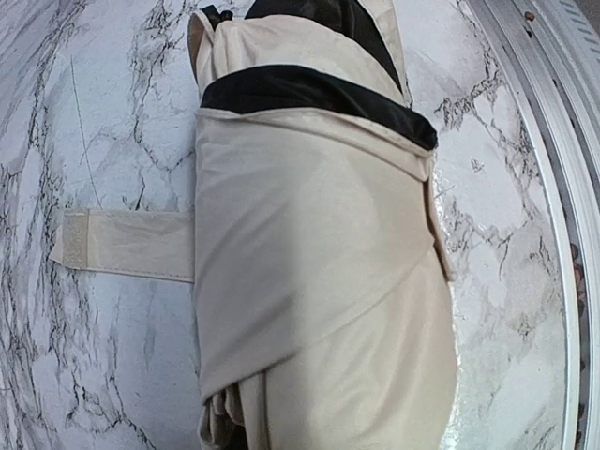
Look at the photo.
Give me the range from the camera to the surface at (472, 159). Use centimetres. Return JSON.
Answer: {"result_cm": 12.7}
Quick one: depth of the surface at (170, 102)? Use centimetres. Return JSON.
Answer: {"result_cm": 15.0}
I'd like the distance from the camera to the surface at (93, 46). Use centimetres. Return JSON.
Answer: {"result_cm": 17.5}
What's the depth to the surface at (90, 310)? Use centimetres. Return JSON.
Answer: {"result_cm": 12.8}
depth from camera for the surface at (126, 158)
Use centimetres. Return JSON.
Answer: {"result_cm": 14.5}
